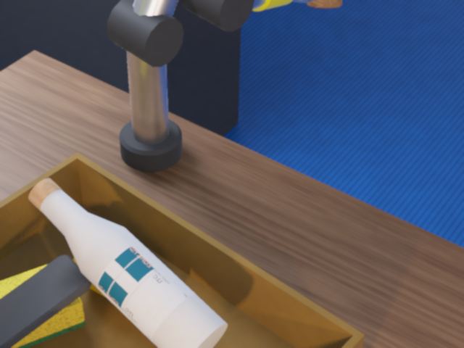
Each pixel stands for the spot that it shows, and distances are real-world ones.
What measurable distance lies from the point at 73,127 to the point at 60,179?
18.1cm

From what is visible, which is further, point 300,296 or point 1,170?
point 1,170

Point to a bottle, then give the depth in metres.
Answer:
(130, 275), 0.829 metres

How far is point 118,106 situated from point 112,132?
55 mm

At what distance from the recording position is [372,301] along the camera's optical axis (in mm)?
972

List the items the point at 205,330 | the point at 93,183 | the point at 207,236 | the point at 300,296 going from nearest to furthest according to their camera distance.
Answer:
the point at 205,330 → the point at 300,296 → the point at 207,236 → the point at 93,183

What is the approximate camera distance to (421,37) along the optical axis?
2931mm

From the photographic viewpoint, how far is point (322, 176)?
240.9cm

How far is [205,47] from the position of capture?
2.24m

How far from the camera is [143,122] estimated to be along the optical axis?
108.7 centimetres

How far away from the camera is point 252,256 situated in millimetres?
1020

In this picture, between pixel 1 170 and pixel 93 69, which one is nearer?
pixel 1 170

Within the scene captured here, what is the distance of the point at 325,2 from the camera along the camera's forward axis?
1233 millimetres

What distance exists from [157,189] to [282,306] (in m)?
0.27

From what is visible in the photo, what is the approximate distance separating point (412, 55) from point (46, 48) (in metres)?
1.19

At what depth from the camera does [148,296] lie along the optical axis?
32.33 inches

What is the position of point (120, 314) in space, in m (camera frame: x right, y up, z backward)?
(-0.118, -0.149, -0.949)

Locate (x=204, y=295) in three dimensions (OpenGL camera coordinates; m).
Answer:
(-0.030, -0.132, -0.971)
